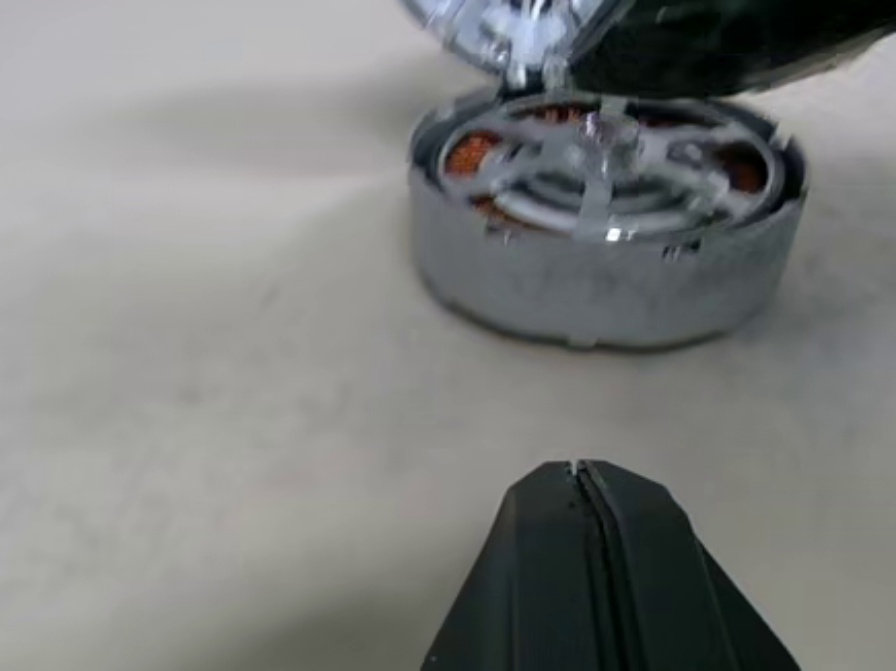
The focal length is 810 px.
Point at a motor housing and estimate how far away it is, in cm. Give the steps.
Position in the image: (590, 291)
Opposite edges: (410, 193), (792, 242)
Span in pixels = √((792 − 410)² + (242 − 193)²) = 385 px
Actual span ≈ 8.5 cm
Depth = focal length × actual span ÷ span in pixels = 810 × 8.5 ÷ 385 = 17.9 cm
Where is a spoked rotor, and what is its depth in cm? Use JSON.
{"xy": [608, 153], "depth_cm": 19.0}
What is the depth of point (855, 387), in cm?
17.2
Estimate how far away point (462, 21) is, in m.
0.205
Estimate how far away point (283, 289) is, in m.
0.194
